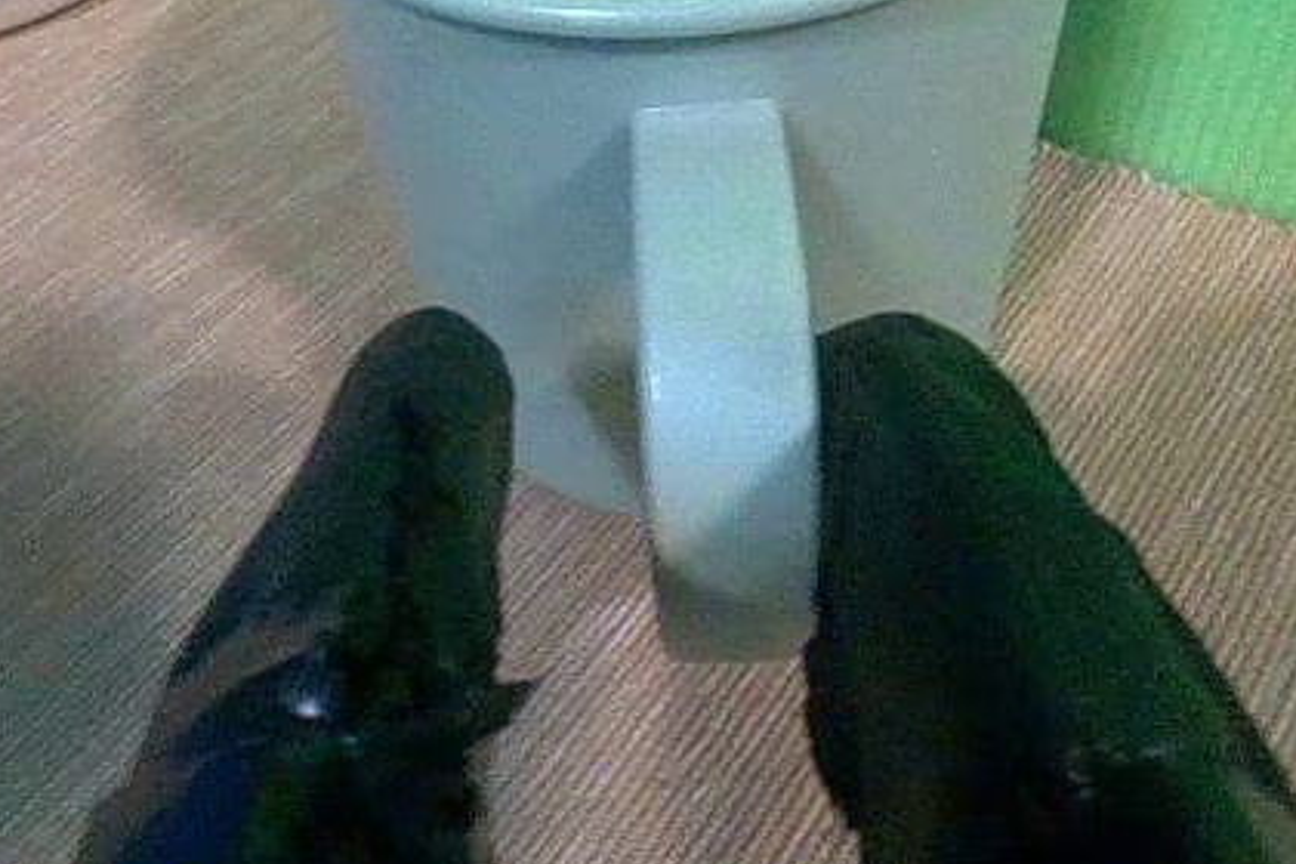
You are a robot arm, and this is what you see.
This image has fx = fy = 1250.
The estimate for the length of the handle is 0.046 metres.
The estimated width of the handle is 0.012 metres.
